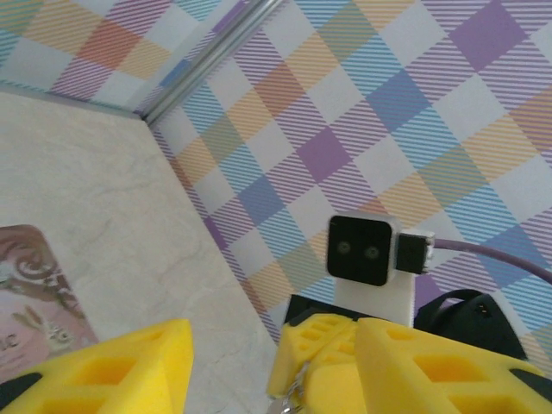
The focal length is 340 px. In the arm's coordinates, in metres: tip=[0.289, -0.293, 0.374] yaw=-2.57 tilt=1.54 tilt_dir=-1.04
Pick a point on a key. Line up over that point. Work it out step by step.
Key: pixel (293, 393)
Going straight down, the gripper lands: below the picture
Gap right in the picture ≈ 0.047 m
Gap up in the picture ≈ 0.017 m
Picture right, in the arm's axes = (cos(yaw), sin(yaw)) = (cos(-2.57), sin(-2.57)) = (-0.841, -0.541)
Picture up, in the arm's axes = (-sin(yaw), cos(yaw)) = (0.541, -0.841)
Move = gap right × picture right + gap up × picture up = 0.047 × (-0.841, -0.541) + 0.017 × (0.541, -0.841) = (-0.030, -0.040) m
Target = tip + move = (0.289, -0.293) + (-0.030, -0.040) = (0.259, -0.333) m
Length of the move = √((-0.030)² + (-0.040)²) = 0.050 m
Lined up before the move (within 0.02 m)? 0.050 ≥ 0.02, so no
